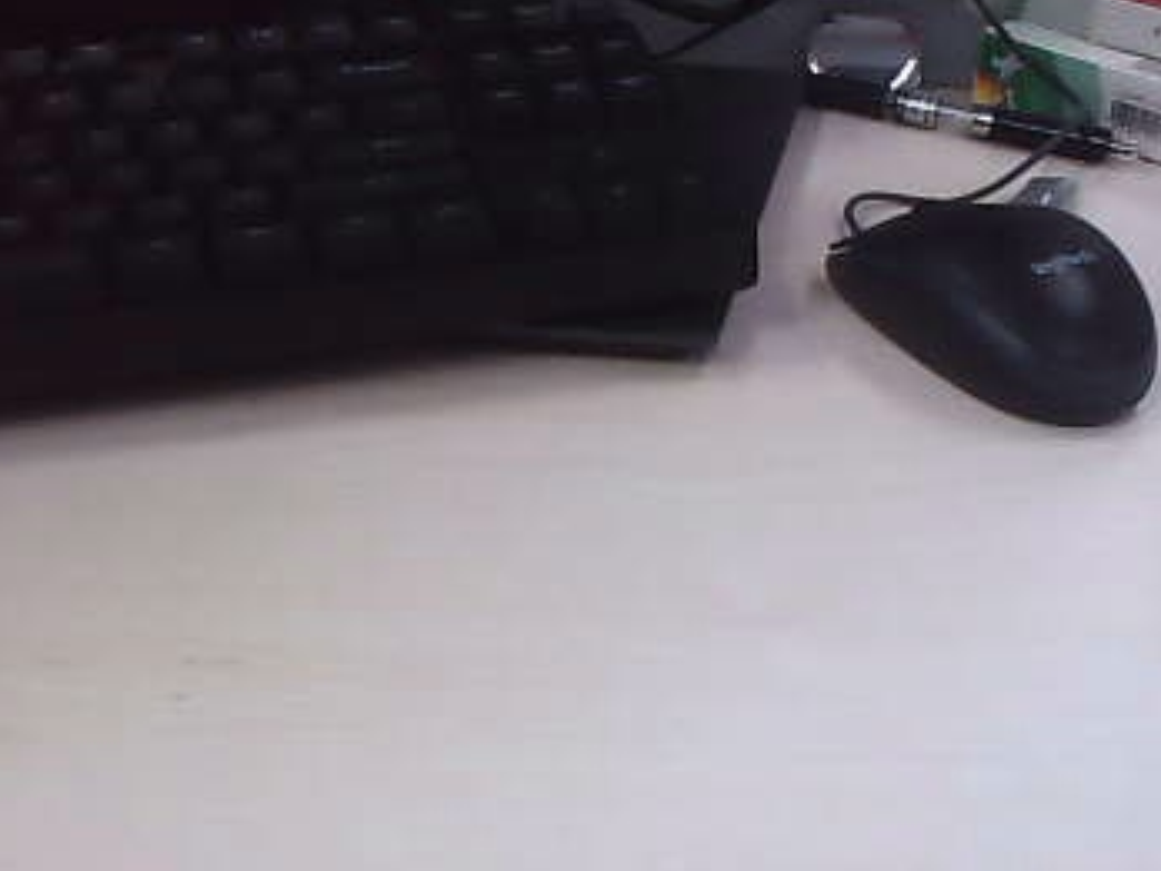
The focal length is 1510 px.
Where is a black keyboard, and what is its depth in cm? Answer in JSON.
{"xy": [31, 225], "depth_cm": 38.4}
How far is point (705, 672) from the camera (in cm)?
32.0
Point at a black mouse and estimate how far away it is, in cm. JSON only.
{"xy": [1019, 302], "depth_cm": 39.9}
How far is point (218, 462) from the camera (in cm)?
37.8
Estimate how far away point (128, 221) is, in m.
0.388
